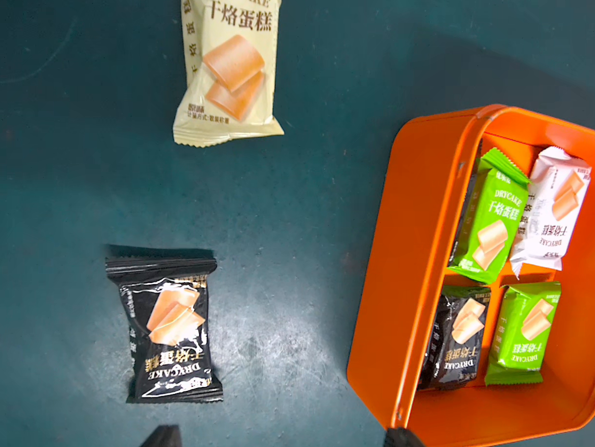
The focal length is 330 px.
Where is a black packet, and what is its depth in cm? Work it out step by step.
Location: (172, 369)
Opposite edges: (160, 258), (167, 401)
Size in pixels = √((167 − 160)² + (401 − 258)²) = 143 px
Physical size ≈ 7.5 cm
Depth = focal length × physical size ÷ size in pixels = 330 × 7.5 ÷ 143 = 17.3 cm
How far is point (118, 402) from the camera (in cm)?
18.6
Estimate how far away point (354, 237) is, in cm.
20.7
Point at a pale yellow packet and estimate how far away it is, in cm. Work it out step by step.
Location: (228, 9)
Opposite edges: (185, 60), (275, 62)
Size in pixels = √((275 − 185)² + (62 − 60)²) = 90 px
Physical size ≈ 4.1 cm
Depth = focal length × physical size ÷ size in pixels = 330 × 4.1 ÷ 90 = 15.0 cm
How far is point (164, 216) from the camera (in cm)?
16.9
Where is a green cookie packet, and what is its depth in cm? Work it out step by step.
Location: (528, 308)
Opposite edges: (512, 384), (533, 283)
Size in pixels = √((533 − 512)² + (384 − 283)²) = 103 px
Physical size ≈ 7.9 cm
Depth = focal length × physical size ÷ size in pixels = 330 × 7.9 ÷ 103 = 25.3 cm
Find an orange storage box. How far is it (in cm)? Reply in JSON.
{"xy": [479, 415], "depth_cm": 23.6}
